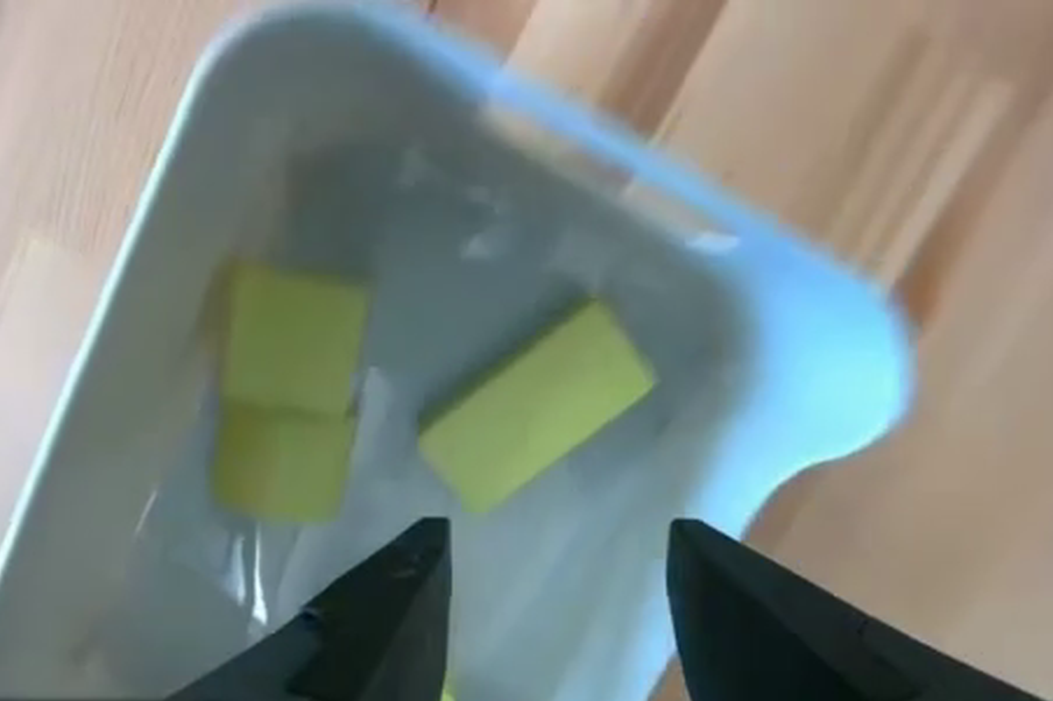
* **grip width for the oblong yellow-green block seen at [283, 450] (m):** 0.034
